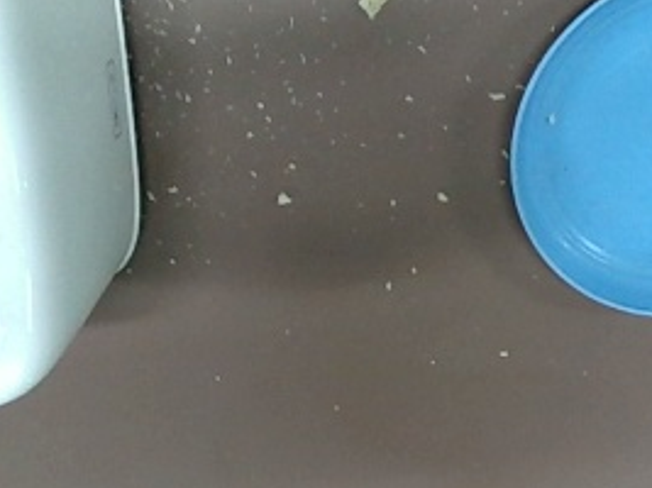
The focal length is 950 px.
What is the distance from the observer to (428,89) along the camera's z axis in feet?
1.669

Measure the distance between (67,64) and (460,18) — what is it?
0.659 ft

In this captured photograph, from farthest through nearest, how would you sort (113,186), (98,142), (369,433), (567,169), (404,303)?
(369,433), (404,303), (567,169), (113,186), (98,142)

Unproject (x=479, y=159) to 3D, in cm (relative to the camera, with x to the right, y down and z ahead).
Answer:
(8.6, -4.6, 52.3)

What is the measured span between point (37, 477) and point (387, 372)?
0.239 m

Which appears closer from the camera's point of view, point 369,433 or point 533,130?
point 533,130

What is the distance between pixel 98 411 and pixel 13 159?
0.269 meters

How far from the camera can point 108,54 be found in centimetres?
47.1

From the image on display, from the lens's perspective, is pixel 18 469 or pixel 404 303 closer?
pixel 404 303

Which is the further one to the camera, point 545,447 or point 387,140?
point 545,447

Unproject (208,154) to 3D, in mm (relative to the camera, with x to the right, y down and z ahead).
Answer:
(-63, -48, 530)

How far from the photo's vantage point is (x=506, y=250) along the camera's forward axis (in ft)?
1.780

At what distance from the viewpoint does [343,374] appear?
0.582 meters

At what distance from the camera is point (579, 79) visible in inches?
19.53

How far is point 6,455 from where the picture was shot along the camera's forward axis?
61.8 cm

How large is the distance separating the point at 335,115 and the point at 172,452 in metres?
0.246

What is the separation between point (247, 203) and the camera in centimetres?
54.0

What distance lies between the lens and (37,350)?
15.93 inches

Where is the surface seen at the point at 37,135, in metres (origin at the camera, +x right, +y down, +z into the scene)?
(-0.111, -0.042, 0.381)

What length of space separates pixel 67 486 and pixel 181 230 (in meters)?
0.201

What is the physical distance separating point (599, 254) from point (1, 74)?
0.332 metres

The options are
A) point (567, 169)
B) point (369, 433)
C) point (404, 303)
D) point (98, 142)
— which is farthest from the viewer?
point (369, 433)

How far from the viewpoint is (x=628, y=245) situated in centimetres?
53.1
